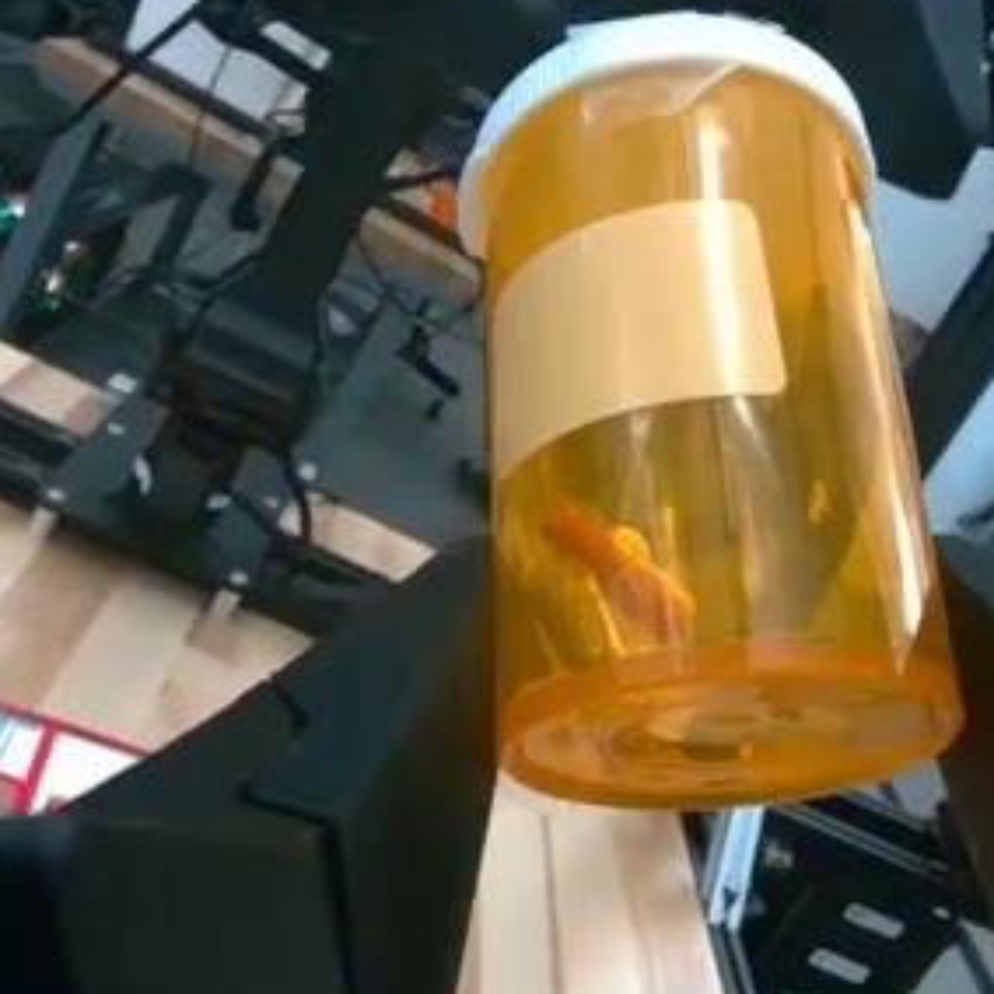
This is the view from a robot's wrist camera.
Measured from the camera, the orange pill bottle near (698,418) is 4 inches away.
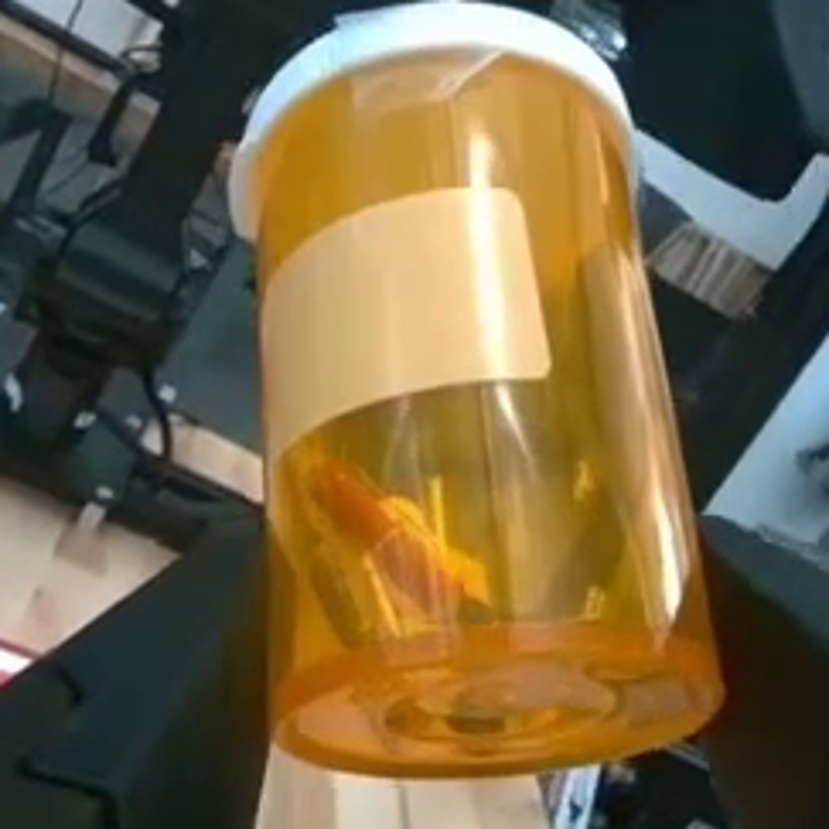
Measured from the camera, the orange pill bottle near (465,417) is 4 inches away.
